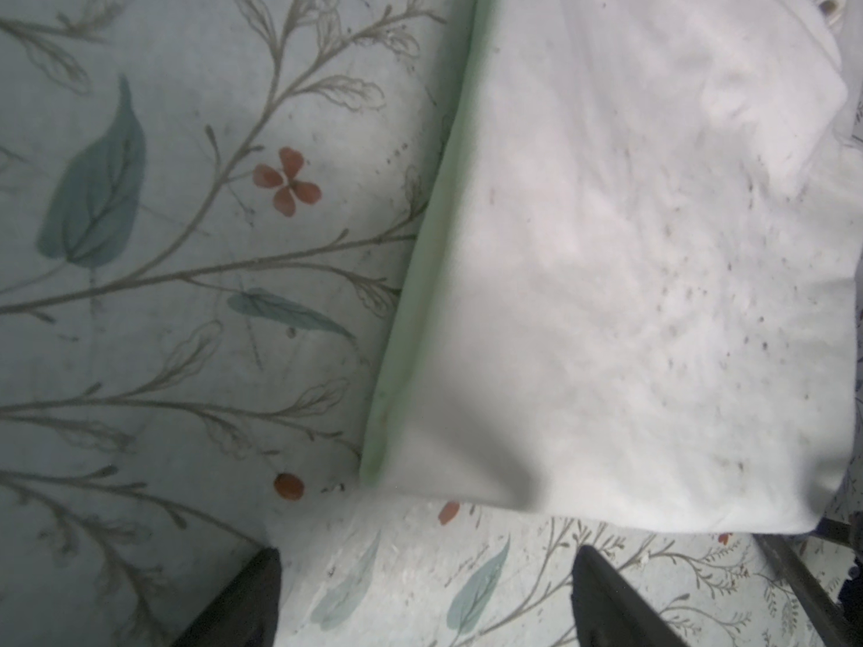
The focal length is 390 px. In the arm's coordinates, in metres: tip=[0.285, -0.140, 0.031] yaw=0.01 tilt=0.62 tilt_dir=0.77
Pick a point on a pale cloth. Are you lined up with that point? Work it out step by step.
Pale cloth: pixel (619, 364)
Where the gripper would land if lowered straight down: (387, 534)
Offset right in the image ≈ 0.068 m
Offset up in the image ≈ 0.044 m
Image right, in the arm's axes = (cos(yaw), sin(yaw)) = (cos(0.01), sin(0.01)) = (1.000, 0.010)
Image up, in the arm's axes = (-sin(yaw), cos(yaw)) = (-0.010, 1.000)
Move = offset right × image right + offset up × image up = 0.068 × (1.000, 0.010) + 0.044 × (-0.010, 1.000) = (0.068, 0.045) m
New position = tip + move = (0.285, -0.140) + (0.068, 0.045) = (0.353, -0.095) m
Length of the move = √(0.068² + 0.045²) = 0.082 m
Lined up (within 0.02 m)? 0.082 ≥ 0.02, so no
